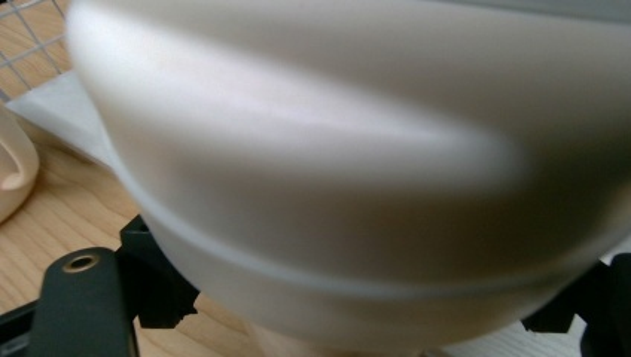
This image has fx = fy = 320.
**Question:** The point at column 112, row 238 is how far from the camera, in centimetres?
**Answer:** 17.2 centimetres

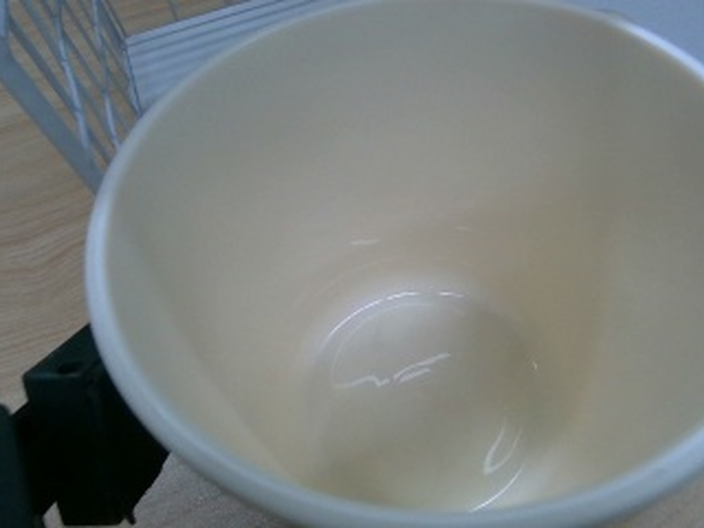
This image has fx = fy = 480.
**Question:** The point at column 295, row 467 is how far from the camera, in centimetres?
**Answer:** 10.7 centimetres

